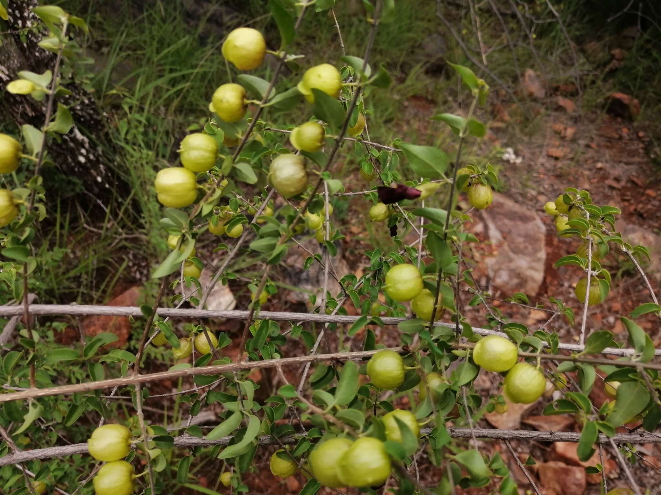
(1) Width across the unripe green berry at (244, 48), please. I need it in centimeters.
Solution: Around 2.4cm.
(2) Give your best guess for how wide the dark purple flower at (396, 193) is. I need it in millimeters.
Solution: Around 11mm.
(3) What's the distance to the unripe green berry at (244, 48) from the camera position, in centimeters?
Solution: Around 31.0cm.
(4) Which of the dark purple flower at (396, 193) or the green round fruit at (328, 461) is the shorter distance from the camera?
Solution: The green round fruit.
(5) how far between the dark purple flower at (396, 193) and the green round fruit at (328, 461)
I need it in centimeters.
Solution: Around 16.9cm.
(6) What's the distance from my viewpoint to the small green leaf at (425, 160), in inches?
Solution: Around 12.3in.
